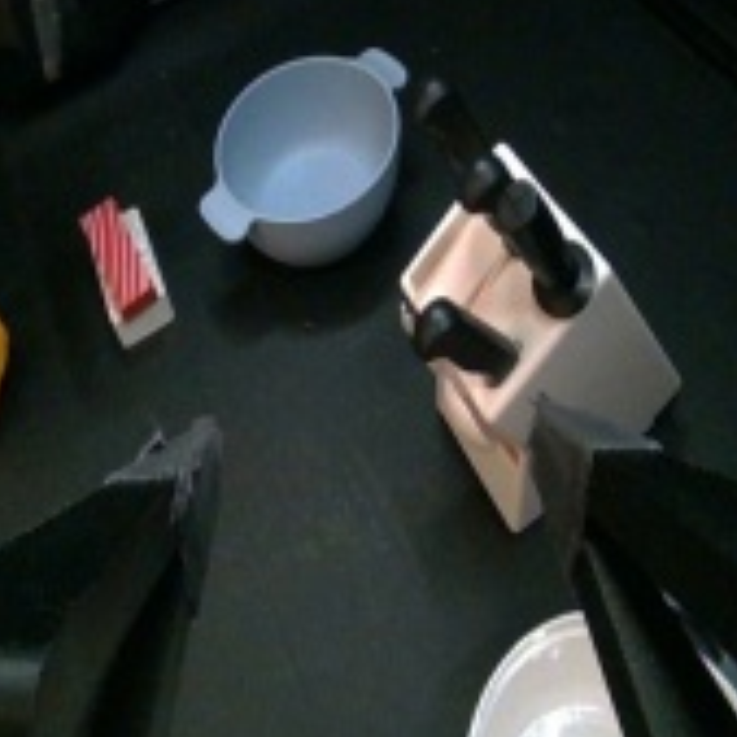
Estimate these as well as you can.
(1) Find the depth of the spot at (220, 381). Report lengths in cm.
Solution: 41.5 centimetres.
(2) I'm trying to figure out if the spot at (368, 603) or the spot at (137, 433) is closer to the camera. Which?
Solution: The spot at (368, 603).
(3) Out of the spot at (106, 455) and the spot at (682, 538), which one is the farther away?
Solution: The spot at (106, 455).
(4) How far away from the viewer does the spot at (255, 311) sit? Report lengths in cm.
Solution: 43.8 centimetres.
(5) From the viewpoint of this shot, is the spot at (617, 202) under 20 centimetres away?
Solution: No.
